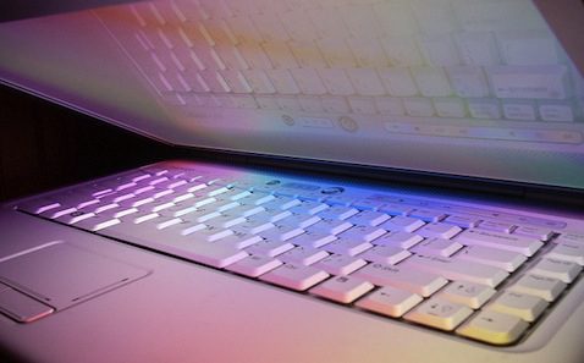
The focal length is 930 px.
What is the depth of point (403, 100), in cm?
35.1
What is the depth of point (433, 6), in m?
0.301
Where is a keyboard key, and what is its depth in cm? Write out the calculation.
Location: (457, 269)
Edge pixels: (405, 260), (505, 278)
Apparent size = √((505 - 405)² + (278 - 260)²) = 102 px
True size ≈ 3.3 cm
Distance from the camera = focal length · true size / apparent size = 930 · 3.3 / 102 = 30.1 cm
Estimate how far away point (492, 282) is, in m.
0.292
